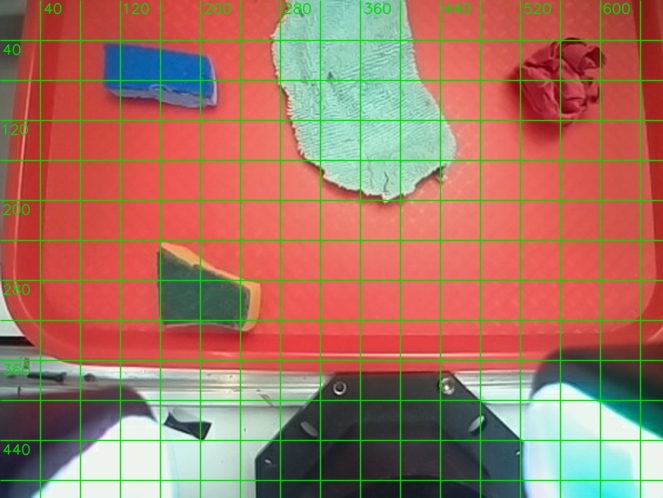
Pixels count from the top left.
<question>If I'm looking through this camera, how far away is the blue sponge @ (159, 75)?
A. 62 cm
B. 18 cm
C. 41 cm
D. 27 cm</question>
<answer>D. 27 cm</answer>
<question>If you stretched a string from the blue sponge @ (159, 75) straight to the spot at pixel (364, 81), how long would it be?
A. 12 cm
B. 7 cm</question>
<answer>A. 12 cm</answer>
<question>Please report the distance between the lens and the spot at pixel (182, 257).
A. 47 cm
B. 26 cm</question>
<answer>B. 26 cm</answer>
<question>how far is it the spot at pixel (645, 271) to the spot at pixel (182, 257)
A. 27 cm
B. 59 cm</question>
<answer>A. 27 cm</answer>
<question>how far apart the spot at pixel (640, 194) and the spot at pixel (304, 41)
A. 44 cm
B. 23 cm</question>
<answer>B. 23 cm</answer>
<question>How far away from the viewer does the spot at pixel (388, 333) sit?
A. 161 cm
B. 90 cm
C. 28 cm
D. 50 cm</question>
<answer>C. 28 cm</answer>
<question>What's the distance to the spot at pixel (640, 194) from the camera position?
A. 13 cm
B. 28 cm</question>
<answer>B. 28 cm</answer>
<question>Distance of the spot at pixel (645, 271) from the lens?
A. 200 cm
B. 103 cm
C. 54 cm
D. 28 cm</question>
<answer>D. 28 cm</answer>
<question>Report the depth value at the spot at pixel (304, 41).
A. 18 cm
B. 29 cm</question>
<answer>B. 29 cm</answer>
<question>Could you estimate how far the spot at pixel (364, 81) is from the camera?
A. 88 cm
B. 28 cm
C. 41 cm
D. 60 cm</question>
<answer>B. 28 cm</answer>
